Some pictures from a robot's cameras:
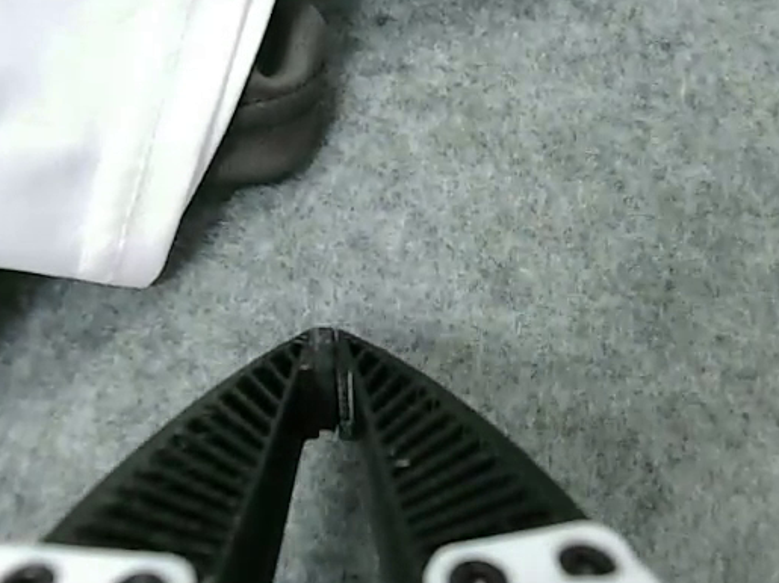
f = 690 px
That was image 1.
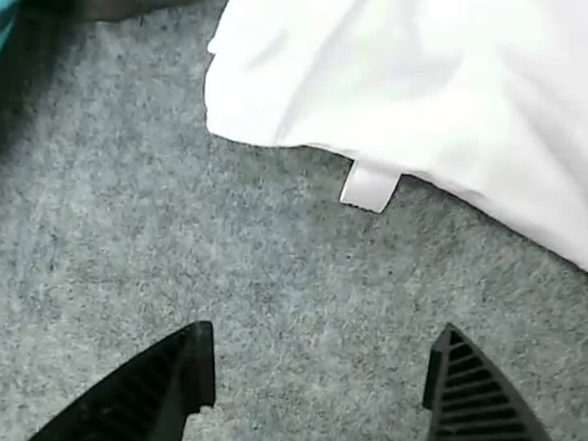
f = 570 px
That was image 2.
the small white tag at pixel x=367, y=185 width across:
1.5 centimeters.
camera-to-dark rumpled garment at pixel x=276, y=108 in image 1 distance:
14.6 centimeters.
